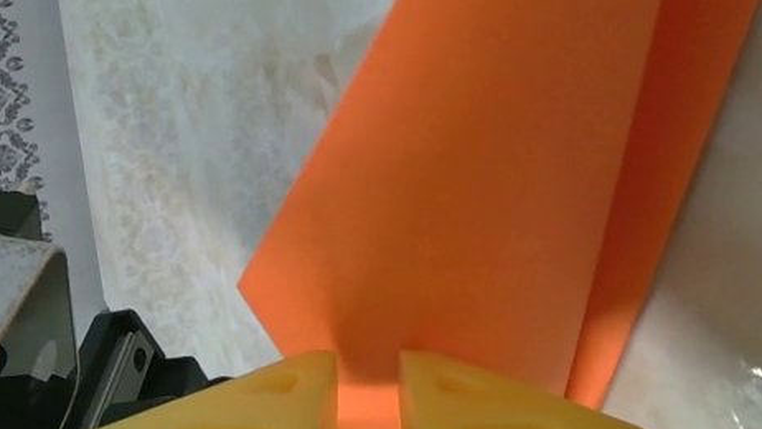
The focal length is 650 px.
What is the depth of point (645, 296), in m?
0.097
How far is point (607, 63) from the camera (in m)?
0.078
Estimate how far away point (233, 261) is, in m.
0.266
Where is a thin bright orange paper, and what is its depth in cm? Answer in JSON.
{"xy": [449, 212], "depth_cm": 8.8}
